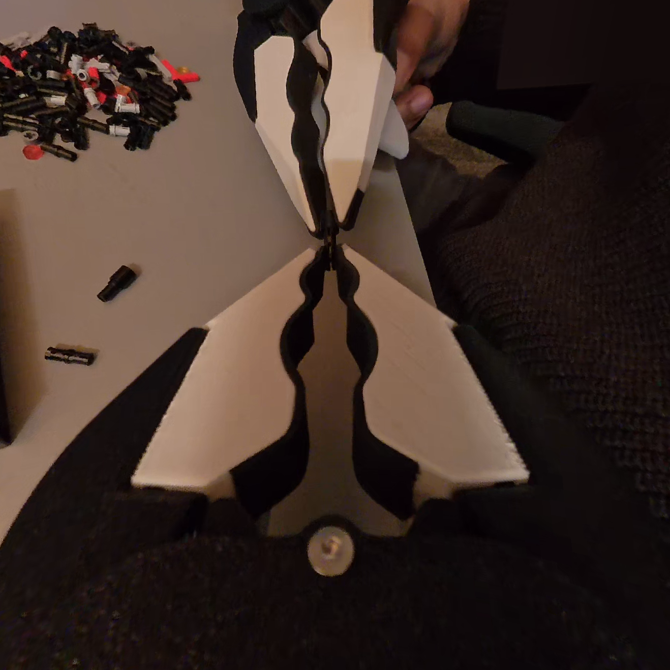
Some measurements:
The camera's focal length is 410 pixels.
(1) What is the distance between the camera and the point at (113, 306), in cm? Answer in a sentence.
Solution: From where the picture was taken, the point at (113, 306) is about 17.7 cm away.
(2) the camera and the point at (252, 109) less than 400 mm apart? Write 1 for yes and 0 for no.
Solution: 1
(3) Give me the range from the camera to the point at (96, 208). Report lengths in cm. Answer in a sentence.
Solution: The point at (96, 208) has a depth from the camera of 19.3 cm.
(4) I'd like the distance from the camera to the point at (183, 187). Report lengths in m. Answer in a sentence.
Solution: Along the camera's viewing axis, the point at (183, 187) is 0.209 m out.
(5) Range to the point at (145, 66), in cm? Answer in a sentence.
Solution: The range from the camera to the point at (145, 66) is 23.6 cm.
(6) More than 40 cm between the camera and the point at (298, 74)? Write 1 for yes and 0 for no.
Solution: 0
